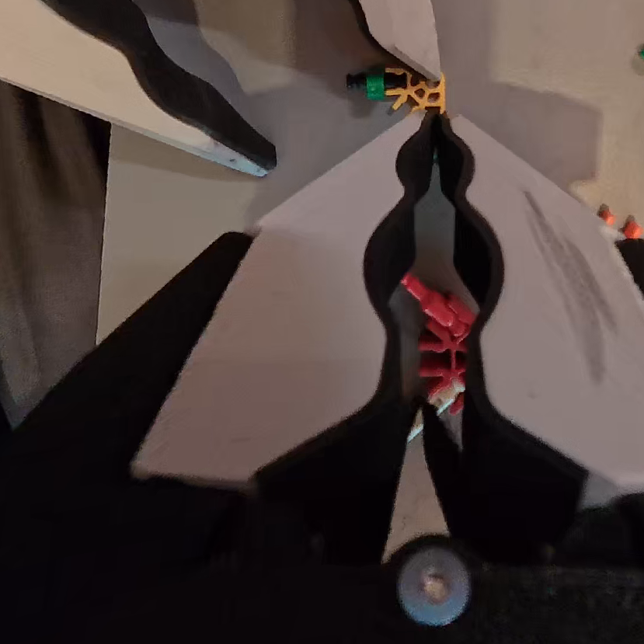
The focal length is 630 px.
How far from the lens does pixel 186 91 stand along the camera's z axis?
0.131 meters

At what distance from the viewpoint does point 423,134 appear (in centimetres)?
11.9

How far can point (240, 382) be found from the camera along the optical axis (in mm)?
80

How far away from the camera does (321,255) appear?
0.308ft

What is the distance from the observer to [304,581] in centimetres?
5.9

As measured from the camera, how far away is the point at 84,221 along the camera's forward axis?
0.286m
